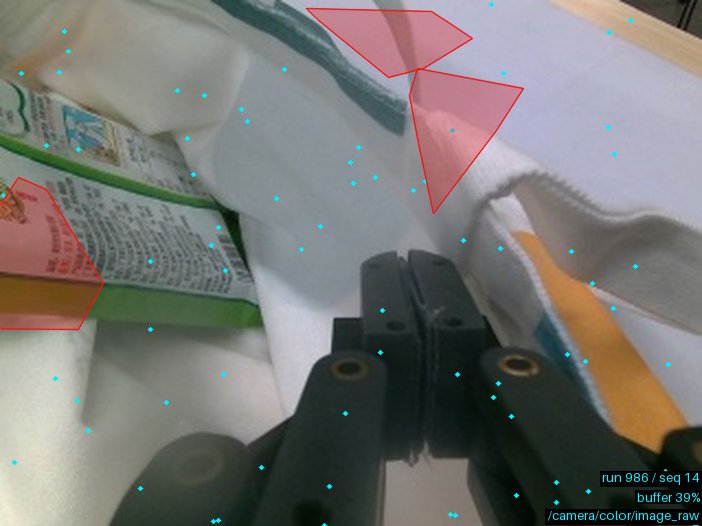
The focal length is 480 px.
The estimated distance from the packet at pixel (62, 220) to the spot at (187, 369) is 0.072 metres.
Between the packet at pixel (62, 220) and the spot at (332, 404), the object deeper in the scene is the packet at pixel (62, 220).
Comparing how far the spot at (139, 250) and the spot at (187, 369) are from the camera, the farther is the spot at (187, 369).
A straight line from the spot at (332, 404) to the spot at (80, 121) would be 0.181 metres long.
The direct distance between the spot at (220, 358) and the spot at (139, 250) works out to 0.054 metres.
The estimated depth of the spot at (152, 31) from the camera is 0.206 metres.
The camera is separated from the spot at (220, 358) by 0.190 metres.
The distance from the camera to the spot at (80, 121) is 0.191 metres.
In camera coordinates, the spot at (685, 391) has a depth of 0.184 metres.
